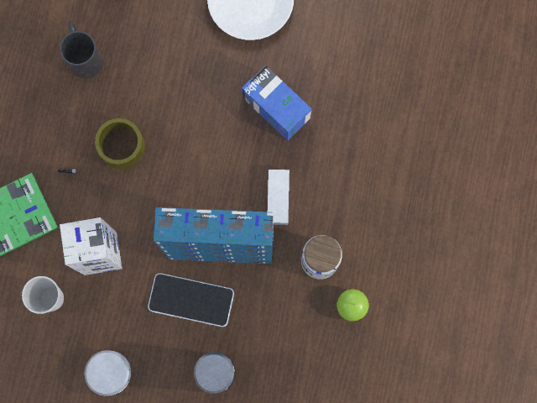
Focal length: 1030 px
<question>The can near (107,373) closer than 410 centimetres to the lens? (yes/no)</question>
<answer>Yes</answer>
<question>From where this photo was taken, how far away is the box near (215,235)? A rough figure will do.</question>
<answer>About 174 centimetres</answer>
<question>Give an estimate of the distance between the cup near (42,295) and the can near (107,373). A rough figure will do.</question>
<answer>About 21 centimetres</answer>
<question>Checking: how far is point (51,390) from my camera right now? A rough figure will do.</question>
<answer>About 198 centimetres</answer>
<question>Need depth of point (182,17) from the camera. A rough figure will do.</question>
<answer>About 210 centimetres</answer>
